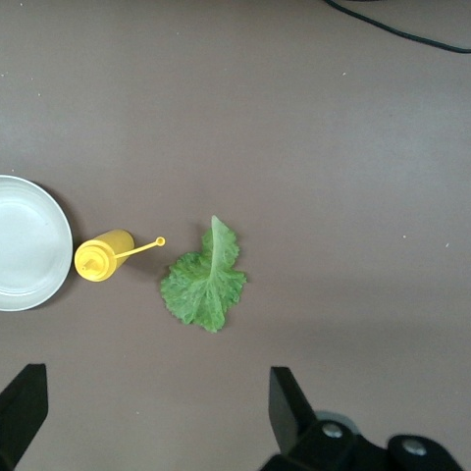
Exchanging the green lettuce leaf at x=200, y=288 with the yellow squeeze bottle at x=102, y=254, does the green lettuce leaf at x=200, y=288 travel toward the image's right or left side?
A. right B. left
B. left
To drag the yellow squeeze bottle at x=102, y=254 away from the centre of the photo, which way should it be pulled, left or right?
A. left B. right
A. left
